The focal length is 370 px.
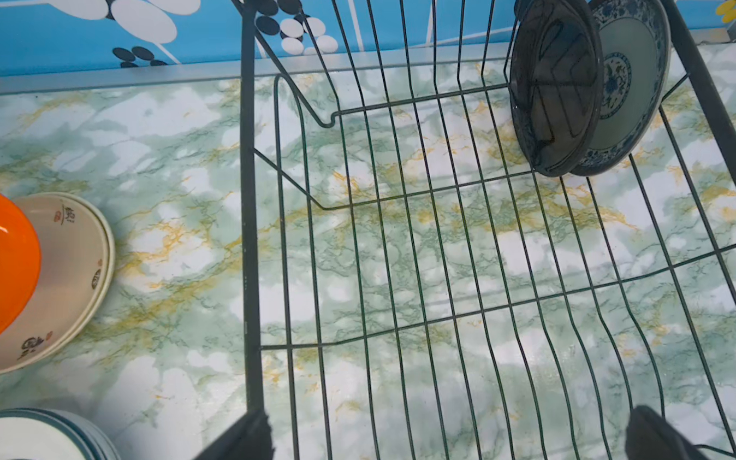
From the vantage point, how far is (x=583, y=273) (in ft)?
1.085

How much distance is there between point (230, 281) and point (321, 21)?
28.8 centimetres

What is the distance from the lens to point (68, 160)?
451mm

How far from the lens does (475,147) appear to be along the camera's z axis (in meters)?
0.383

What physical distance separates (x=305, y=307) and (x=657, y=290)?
344 millimetres

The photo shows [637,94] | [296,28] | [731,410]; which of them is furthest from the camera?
[296,28]

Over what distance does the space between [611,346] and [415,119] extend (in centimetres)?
29.4

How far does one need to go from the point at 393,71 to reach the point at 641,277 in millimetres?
341

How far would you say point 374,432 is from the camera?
1.069 ft

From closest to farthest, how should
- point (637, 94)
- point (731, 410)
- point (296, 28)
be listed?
point (637, 94) → point (731, 410) → point (296, 28)

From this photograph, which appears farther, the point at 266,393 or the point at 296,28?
the point at 296,28

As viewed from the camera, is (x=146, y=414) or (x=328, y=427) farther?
(x=146, y=414)

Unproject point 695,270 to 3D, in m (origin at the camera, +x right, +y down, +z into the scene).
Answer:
(0.332, 0.039, 0.315)

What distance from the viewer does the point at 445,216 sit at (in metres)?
0.369

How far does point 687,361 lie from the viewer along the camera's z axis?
29.5cm

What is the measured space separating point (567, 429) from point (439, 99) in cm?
33.6

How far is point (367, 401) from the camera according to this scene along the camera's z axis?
13.18 inches

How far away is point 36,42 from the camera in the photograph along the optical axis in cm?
48.1

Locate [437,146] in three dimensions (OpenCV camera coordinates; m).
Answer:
(0.079, -0.086, 0.393)

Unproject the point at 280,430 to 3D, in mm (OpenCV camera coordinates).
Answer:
(-71, 162, 341)

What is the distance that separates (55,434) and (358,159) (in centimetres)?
31.6

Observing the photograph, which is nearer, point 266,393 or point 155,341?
point 266,393

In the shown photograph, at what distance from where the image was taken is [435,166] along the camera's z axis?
15.22 inches
